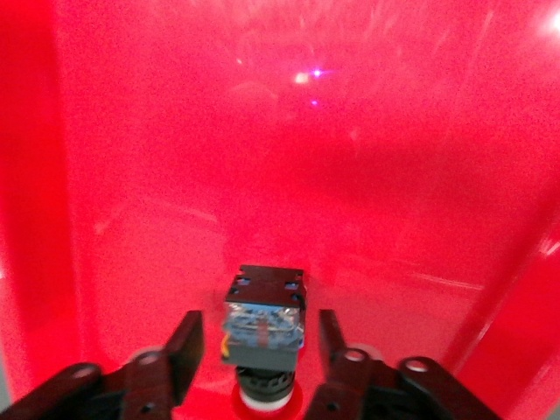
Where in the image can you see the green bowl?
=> Not in this picture.
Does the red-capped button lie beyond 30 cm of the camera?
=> No.
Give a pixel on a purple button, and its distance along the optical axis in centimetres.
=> Not in frame.
